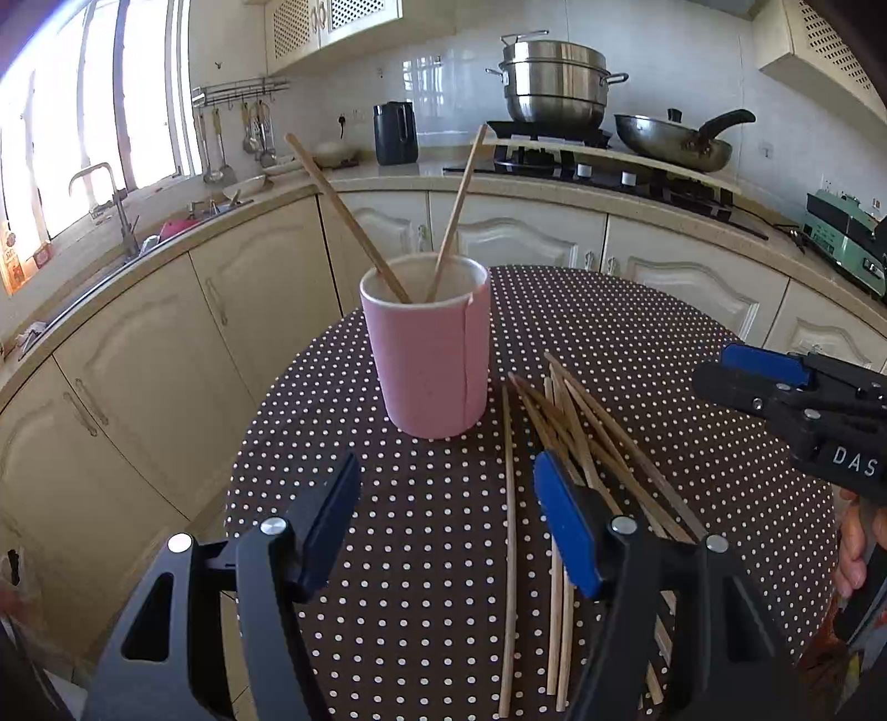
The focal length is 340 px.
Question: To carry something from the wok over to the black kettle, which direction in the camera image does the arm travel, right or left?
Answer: Left

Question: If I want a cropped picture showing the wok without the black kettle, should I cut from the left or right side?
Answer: Left

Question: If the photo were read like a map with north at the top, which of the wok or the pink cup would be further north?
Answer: The wok

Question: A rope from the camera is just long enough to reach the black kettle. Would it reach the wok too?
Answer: Yes

